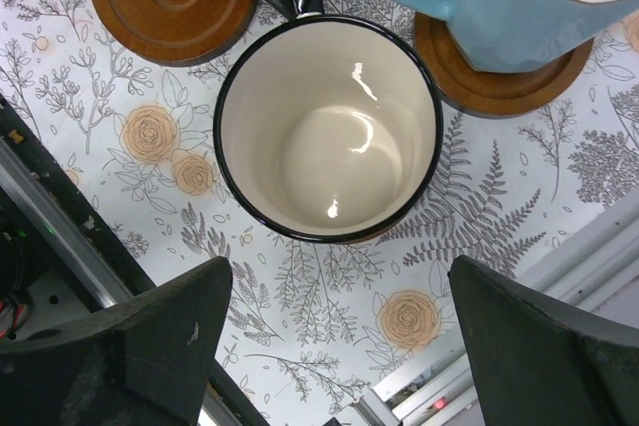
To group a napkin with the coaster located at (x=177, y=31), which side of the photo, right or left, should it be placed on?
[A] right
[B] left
[B] left
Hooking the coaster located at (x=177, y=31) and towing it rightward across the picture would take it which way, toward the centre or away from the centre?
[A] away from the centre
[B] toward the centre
[B] toward the centre
